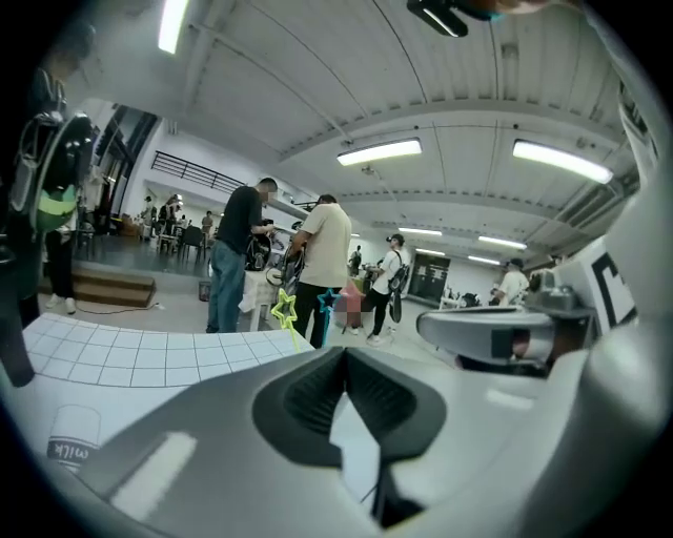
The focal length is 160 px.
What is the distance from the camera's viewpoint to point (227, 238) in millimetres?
1189

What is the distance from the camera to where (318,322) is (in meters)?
1.387

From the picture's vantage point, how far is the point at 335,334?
2246 mm

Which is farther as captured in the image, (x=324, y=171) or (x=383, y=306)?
(x=324, y=171)

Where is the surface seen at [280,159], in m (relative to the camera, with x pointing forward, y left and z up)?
(2.592, 1.164, 2.100)

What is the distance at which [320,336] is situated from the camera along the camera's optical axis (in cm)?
137.4

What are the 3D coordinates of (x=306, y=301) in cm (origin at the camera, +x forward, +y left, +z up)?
(127.2, 28.2, -27.1)

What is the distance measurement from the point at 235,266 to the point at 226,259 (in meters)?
0.098

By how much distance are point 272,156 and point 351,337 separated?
140.69 inches

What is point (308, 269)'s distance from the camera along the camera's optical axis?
123.6 cm

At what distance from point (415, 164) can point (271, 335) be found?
2926 mm

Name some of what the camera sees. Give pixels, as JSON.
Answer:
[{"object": "yellow-green star", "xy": [285, 308]}, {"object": "teal star", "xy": [327, 299]}]

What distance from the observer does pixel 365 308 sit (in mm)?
2486

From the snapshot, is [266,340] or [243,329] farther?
[243,329]

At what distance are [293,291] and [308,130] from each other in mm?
2345

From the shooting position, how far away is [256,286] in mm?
1179

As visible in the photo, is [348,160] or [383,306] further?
[383,306]

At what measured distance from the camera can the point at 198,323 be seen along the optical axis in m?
1.402
